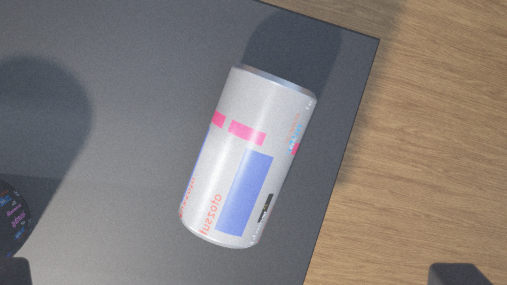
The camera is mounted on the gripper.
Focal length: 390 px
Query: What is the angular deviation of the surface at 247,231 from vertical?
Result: 63 deg.
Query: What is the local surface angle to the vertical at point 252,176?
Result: 87 deg.
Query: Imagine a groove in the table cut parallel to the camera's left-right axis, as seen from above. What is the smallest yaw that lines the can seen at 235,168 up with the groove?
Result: 68 deg.
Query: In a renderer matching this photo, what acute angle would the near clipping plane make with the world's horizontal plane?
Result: 14 deg.
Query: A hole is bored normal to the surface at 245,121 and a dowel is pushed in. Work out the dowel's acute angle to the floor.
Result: 62 deg.
